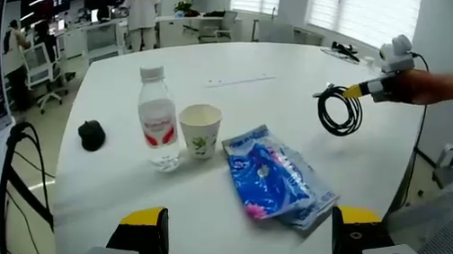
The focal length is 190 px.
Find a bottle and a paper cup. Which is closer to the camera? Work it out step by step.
Bottle: at (156, 109), depth ≈ 23.2 cm
Paper cup: at (202, 134), depth ≈ 29.6 cm
Comparison: 23.2 < 29.6
Closer: bottle
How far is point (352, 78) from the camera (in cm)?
95.9
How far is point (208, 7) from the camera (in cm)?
508.1
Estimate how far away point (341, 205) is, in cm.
28.6
